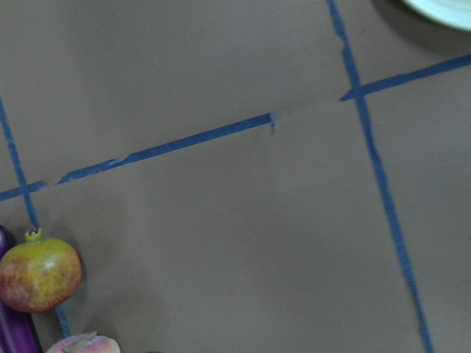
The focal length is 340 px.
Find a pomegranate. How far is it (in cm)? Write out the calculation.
Position in the image: (39, 273)
Edges: (11, 248), (64, 300)
Apparent span = √((64 - 11)² + (300 - 248)²) = 74 px
Real span ≈ 7.7 cm
Distance from the camera = focal length · real span / apparent span = 340 · 7.7 / 74 = 35.4 cm
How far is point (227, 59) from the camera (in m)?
0.365
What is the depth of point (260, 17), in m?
0.358
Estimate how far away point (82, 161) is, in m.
0.397
